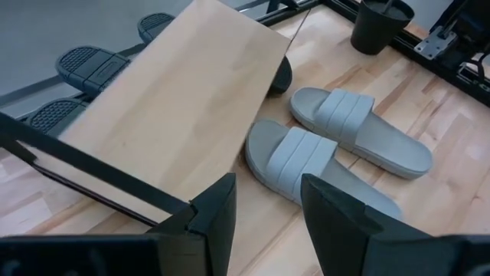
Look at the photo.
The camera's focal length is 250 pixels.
Ignoring sideways offset, the light grey slide @ <334, 113> is ahead of the fingertips along the gripper's pointing direction by 302 mm.
Ignoring sideways offset, the wide strap @ <303, 153> is ahead of the fingertips along the gripper's pointing direction by 223 mm.
To grasp the wide strap @ <303, 153>, the jaws have to slide right.
The side offset from the fingertips to the light grey slide @ <334, 113> works out to 132 mm to the right.
